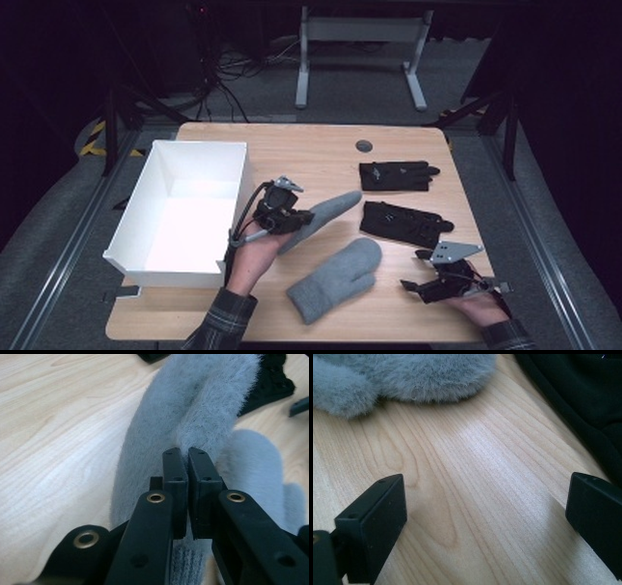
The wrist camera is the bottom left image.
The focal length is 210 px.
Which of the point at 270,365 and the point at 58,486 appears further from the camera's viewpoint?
the point at 270,365

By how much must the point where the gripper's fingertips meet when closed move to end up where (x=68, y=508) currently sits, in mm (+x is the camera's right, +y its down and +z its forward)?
(-97, 34, 88)

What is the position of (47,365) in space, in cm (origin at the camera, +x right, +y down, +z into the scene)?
(-12.8, -12.7, 26.1)

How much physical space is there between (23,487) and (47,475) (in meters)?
0.021

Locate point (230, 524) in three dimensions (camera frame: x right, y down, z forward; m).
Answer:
(0.024, 0.018, 0.065)

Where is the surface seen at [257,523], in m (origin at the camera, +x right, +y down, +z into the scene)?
(0.031, 0.016, 0.061)

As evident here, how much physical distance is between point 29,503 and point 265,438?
25.8cm

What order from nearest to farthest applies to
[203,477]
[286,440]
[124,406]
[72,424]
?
[203,477] → [72,424] → [124,406] → [286,440]

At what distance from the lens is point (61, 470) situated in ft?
0.696

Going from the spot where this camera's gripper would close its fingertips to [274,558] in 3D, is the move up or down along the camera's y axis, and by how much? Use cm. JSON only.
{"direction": "down", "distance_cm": 2.0}

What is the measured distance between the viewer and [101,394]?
0.256 m

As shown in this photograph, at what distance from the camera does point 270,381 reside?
0.296 meters

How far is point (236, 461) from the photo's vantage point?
21.9 centimetres

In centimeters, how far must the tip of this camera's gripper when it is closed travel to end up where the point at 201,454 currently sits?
1.3

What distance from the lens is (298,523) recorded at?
0.208 meters

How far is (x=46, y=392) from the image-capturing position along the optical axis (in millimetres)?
244

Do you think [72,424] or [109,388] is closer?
[72,424]

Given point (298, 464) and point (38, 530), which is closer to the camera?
point (38, 530)

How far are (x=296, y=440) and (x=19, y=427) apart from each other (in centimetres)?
34.0

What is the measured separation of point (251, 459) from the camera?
0.726 ft

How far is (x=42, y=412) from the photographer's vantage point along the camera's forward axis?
0.769 feet

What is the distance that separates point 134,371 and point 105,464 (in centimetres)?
13.9

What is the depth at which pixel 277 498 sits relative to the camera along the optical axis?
213mm

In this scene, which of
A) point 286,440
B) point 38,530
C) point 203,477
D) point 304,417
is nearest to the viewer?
point 203,477

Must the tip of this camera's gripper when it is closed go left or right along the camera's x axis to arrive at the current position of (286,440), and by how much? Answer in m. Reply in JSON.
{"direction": "right", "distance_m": 0.164}

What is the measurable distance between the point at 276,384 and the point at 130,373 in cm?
21.3

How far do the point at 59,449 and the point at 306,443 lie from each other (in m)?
0.317
